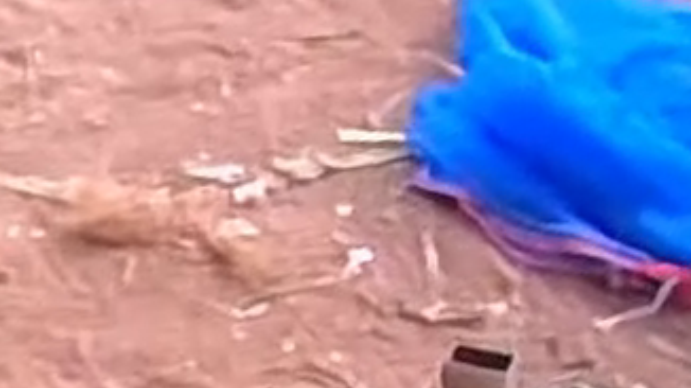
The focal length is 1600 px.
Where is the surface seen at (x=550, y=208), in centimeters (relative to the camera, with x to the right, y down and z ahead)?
(18.7, 1.3, 145.6)

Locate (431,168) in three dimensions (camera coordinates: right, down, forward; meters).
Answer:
(0.084, -0.025, 1.564)

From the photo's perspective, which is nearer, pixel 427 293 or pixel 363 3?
pixel 427 293

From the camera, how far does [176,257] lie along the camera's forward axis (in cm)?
147.7

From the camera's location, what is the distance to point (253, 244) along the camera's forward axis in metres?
1.482

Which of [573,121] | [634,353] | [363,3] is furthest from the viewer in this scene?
[363,3]

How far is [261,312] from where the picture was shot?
1413mm

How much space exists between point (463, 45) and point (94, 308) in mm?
504

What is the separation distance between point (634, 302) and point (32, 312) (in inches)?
20.91

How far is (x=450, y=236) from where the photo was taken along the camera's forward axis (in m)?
1.483

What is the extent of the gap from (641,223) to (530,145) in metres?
0.140

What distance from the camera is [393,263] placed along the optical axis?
1462mm

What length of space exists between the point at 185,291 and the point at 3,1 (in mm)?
607

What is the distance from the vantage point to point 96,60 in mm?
1774

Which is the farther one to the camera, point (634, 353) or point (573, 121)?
point (573, 121)

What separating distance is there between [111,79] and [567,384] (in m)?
0.668

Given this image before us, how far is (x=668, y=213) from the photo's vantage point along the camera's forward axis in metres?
1.420

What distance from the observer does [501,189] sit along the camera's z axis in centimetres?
148.7

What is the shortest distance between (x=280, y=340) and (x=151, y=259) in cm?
16.8

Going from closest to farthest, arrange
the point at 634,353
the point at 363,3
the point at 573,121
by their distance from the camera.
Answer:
the point at 634,353, the point at 573,121, the point at 363,3

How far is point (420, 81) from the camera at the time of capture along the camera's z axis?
1.698m

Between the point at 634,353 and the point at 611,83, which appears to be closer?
the point at 634,353

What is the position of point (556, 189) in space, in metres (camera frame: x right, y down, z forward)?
(0.194, -0.004, 1.464)
